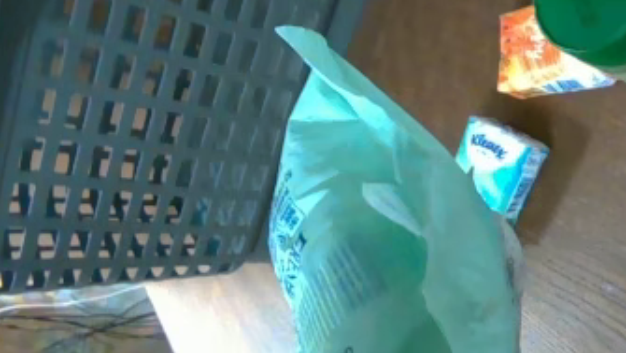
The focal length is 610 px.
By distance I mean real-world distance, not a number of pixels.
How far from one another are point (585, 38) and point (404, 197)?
21.2 cm

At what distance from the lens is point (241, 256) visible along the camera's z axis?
0.612 meters

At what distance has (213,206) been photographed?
57.0cm

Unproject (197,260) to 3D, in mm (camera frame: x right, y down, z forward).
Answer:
(-104, 78, 585)

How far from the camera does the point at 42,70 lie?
44.3 cm

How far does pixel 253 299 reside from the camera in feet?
2.198

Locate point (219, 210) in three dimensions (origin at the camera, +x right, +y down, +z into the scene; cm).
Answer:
(-8.2, 3.1, 57.4)

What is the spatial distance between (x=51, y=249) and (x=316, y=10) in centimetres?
28.9

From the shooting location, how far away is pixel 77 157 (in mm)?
487

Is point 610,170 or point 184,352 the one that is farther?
point 184,352

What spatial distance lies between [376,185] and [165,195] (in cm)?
47.3

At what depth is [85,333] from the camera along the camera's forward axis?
8.070ft

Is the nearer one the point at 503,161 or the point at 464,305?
the point at 464,305

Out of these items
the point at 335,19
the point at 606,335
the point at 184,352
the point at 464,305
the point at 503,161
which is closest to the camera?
the point at 464,305

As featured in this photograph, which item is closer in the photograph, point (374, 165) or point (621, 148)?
point (374, 165)

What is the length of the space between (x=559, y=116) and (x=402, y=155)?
30.7 centimetres

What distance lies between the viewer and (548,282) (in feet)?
1.138

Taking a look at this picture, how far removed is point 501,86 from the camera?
1.208ft

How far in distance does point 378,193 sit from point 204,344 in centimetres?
72.5

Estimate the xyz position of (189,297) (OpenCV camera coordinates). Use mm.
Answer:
(-156, 158, 825)

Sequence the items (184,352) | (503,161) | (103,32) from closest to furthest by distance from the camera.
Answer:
1. (503,161)
2. (103,32)
3. (184,352)

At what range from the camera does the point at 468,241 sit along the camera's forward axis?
7.7 centimetres
